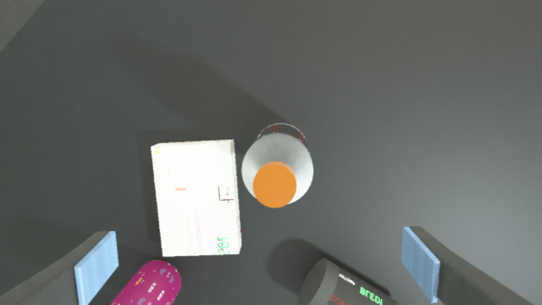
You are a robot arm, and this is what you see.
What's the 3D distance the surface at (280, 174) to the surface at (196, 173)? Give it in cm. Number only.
17.2

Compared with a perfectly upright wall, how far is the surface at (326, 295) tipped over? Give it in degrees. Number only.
73

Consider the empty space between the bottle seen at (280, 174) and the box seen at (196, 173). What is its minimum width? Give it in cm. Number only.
2.3

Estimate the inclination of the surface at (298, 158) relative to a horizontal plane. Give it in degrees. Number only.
65

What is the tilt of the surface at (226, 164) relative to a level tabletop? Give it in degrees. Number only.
1

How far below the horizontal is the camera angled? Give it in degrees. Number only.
80

